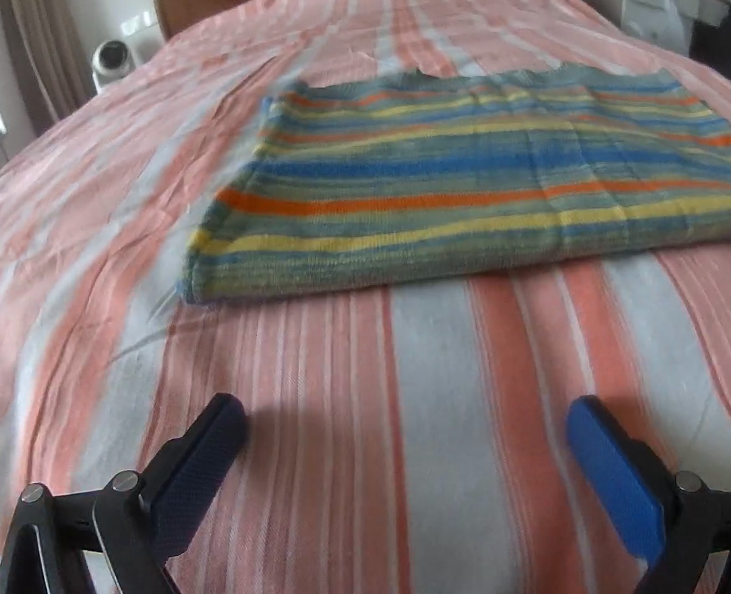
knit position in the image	x=502, y=177
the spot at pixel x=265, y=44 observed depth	62 centimeters
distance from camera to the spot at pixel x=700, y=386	8 centimeters
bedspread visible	Yes
